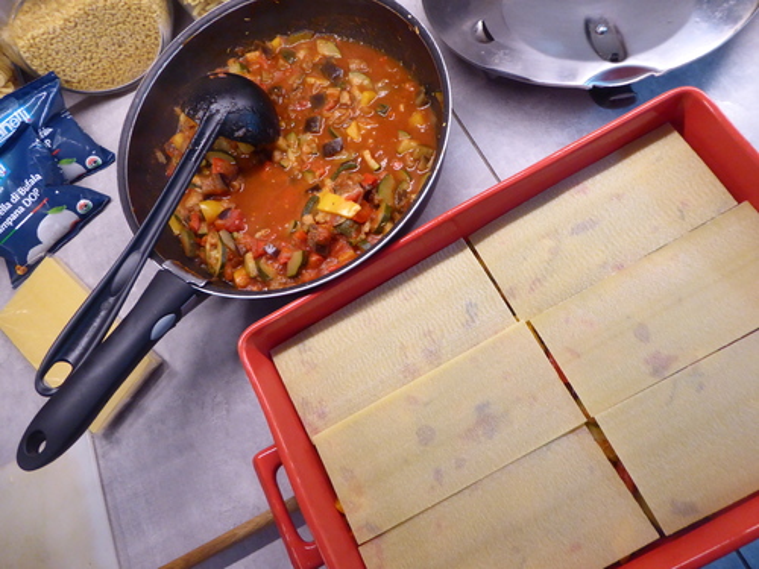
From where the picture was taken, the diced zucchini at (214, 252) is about 57 cm away.
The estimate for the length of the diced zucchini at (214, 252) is 3 cm.
